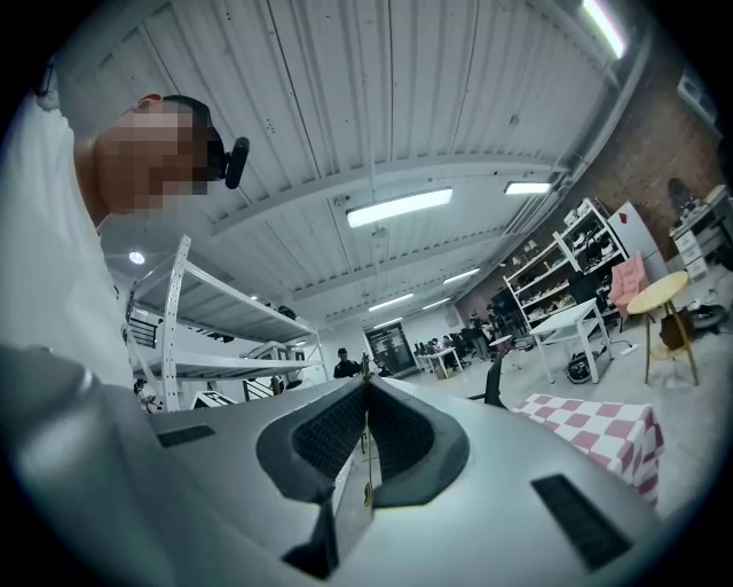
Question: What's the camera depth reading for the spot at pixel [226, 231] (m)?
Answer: Its depth is about 1.38 m.

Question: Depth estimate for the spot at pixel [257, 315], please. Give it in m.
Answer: 1.31 m.

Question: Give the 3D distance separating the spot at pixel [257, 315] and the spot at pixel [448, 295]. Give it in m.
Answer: Best guess: 4.75 m.

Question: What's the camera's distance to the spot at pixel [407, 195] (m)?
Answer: 1.59 m or so.

